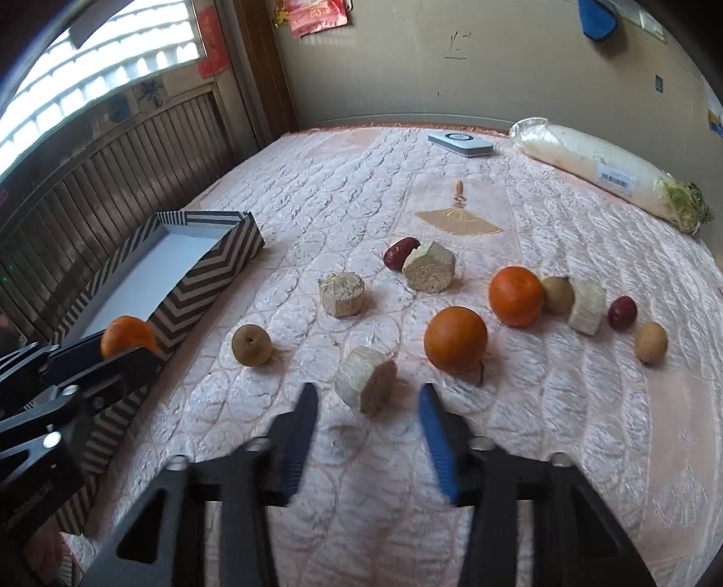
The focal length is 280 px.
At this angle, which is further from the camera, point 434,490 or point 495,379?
point 495,379

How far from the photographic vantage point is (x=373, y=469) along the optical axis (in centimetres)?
11.3

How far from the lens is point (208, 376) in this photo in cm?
15.6

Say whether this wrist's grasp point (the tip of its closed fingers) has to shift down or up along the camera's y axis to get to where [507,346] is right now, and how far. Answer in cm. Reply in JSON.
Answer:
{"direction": "up", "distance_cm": 2.3}

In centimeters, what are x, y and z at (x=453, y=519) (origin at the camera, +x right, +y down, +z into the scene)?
(3.9, 8.5, 9.2)

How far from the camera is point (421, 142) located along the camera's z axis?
1.176ft

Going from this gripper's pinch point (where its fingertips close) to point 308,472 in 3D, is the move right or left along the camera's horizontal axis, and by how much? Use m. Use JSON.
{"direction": "left", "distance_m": 0.027}

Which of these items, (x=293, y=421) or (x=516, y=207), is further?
(x=516, y=207)

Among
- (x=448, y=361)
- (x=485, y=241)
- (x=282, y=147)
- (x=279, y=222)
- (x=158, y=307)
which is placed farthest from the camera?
(x=282, y=147)

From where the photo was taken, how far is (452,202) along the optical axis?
0.238 meters

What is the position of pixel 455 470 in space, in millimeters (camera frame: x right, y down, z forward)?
(26, 42, 68)

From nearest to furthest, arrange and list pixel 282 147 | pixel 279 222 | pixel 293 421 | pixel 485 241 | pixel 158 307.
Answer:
1. pixel 293 421
2. pixel 158 307
3. pixel 485 241
4. pixel 279 222
5. pixel 282 147

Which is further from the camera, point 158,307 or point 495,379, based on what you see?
point 158,307

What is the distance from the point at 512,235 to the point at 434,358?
0.143 meters

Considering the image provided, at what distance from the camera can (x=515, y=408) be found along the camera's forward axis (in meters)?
0.118

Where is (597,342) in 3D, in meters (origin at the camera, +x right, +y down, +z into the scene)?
(0.146, 0.013, 0.128)

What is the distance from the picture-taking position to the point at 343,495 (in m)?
0.107

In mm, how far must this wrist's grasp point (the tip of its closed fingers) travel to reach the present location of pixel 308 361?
43

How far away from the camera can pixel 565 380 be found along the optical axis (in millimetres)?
120

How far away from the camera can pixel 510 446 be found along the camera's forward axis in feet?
0.352

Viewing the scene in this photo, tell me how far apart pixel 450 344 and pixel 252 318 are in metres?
0.130

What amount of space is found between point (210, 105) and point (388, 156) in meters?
0.493

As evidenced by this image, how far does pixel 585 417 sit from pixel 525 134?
0.363 metres

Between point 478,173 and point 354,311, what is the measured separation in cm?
24.3

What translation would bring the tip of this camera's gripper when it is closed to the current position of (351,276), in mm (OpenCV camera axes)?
(-9, -64, 41)

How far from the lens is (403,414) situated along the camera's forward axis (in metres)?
0.128

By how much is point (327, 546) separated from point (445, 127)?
58.7 centimetres
